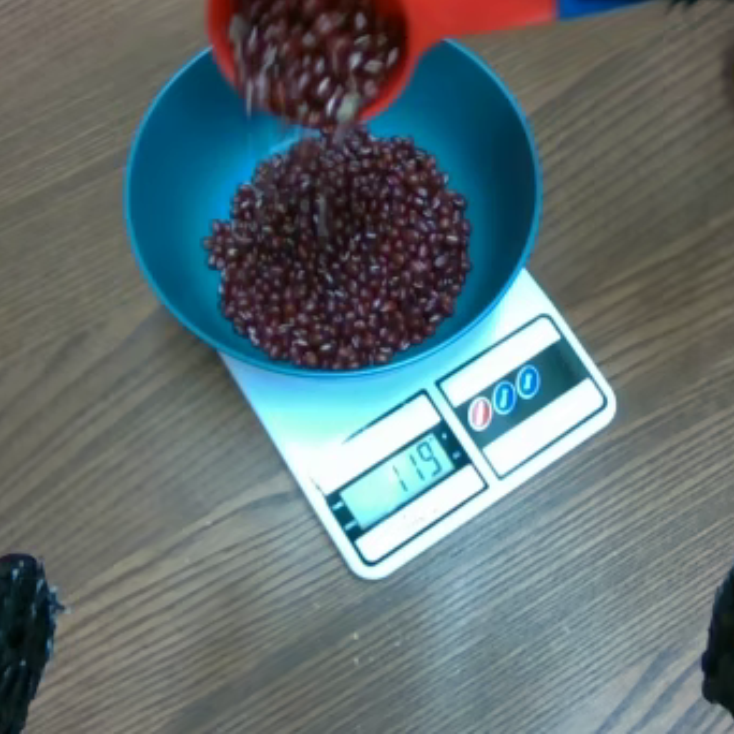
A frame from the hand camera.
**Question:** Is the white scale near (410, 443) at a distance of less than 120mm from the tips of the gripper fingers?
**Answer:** No.

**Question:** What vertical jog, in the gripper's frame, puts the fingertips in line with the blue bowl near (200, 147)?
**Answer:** Up by 15mm.

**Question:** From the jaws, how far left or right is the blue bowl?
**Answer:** Left by 89mm.

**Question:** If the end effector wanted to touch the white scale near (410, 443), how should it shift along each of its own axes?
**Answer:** Right by 9mm, down by 113mm, forward by 207mm.

